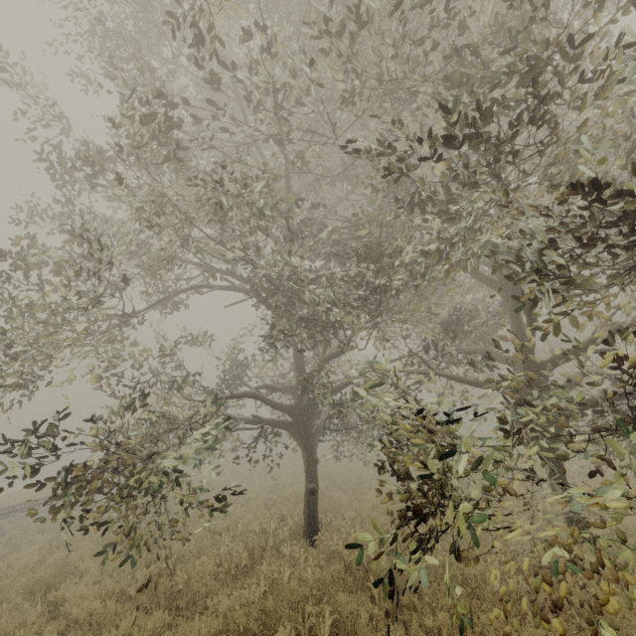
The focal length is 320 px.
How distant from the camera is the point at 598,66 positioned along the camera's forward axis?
296cm

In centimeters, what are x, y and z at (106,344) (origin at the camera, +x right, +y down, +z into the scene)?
(-463, 58, 697)

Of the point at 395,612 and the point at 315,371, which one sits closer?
the point at 395,612

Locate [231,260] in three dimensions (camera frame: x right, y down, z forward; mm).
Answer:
(-1950, -1282, 7133)

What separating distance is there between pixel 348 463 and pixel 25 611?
18.0 m

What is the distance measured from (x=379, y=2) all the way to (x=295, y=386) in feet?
27.6

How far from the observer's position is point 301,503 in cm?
1227

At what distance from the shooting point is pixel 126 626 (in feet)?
16.1

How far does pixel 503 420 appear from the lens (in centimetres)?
431

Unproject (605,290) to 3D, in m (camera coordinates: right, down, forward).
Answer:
(2.85, -0.27, 3.15)

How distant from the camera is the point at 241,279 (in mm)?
9789

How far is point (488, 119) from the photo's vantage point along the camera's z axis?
10.2 feet

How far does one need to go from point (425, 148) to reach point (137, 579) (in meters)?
10.2

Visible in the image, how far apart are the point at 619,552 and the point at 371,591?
4632mm

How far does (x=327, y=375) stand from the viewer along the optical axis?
30.1 feet

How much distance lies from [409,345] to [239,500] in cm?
2763

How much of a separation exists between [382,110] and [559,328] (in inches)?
328

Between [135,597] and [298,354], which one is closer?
[135,597]

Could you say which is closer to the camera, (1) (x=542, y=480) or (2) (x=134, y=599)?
(1) (x=542, y=480)

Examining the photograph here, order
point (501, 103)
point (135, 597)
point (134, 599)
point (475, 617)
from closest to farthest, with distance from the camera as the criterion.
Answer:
point (501, 103) < point (475, 617) < point (134, 599) < point (135, 597)

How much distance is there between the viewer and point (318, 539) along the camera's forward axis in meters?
7.55

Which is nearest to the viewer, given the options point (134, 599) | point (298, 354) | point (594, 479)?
point (134, 599)

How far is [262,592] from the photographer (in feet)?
18.7
